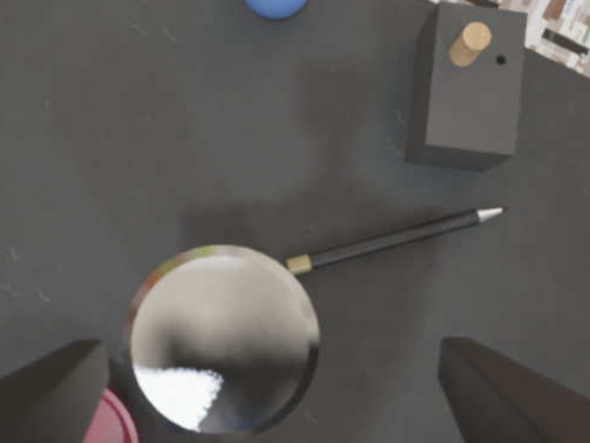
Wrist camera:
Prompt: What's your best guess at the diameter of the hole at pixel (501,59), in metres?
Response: 0.005 m

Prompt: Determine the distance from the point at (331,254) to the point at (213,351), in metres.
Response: 0.132 m

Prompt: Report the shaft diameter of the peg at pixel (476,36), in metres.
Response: 0.013 m

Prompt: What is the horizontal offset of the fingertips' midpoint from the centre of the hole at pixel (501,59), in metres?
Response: 0.176 m

